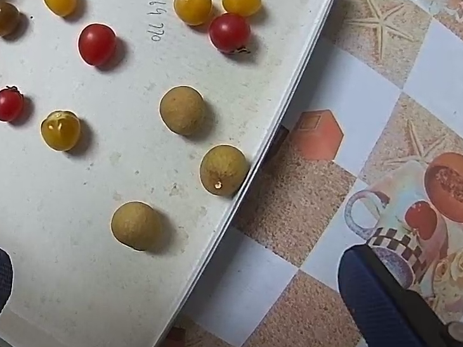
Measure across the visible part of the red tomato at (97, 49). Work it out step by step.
Actual span ≈ 2.4 cm
Edge pixels: (97, 24), (97, 65)
Span in pixels = 65 - 24 = 41 px
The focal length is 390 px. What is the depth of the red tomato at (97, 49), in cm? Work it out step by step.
Distance from the camera = focal length * actual span / span in pixels = 390 * 2.4 / 41 = 22.8 cm
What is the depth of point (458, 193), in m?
0.206
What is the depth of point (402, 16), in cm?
22.1
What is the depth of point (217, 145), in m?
0.223
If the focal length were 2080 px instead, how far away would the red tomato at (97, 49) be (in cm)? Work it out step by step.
Distance from the camera = focal length * actual span / span in pixels = 2080 * 2.4 / 41 = 121.8 cm
